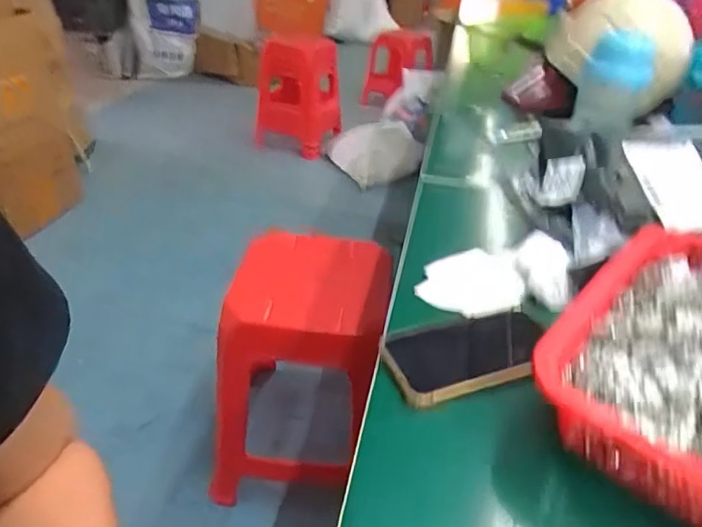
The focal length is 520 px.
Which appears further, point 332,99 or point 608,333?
point 332,99

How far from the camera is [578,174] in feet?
1.894

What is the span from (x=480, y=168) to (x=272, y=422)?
83.8 centimetres

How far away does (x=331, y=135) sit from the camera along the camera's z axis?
265.8cm

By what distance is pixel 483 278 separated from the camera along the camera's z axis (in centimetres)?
52.2

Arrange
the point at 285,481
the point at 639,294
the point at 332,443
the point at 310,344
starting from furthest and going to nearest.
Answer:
the point at 332,443
the point at 285,481
the point at 310,344
the point at 639,294

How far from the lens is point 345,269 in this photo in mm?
1078

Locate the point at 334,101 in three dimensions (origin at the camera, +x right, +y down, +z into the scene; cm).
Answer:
(-8.8, -85.9, 276.3)

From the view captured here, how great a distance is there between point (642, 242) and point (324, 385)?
0.854m

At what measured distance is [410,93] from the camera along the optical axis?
2.593 metres

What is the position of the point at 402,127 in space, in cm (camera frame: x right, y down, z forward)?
(28.1, -74.6, 285.2)

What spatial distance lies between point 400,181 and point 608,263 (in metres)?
1.816

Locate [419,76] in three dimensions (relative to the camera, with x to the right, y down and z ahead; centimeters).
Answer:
(33.9, -92.3, 256.0)

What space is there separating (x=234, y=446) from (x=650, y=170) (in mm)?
876

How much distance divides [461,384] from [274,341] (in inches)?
20.24

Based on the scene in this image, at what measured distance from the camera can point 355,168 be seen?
8.435ft

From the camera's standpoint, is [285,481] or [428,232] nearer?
[428,232]

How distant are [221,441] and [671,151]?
0.904m

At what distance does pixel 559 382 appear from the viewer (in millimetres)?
335

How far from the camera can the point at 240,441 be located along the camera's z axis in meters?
1.045

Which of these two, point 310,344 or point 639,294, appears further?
point 310,344

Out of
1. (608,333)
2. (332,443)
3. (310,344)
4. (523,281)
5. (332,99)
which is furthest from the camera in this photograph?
(332,99)

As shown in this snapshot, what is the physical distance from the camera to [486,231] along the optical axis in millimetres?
752
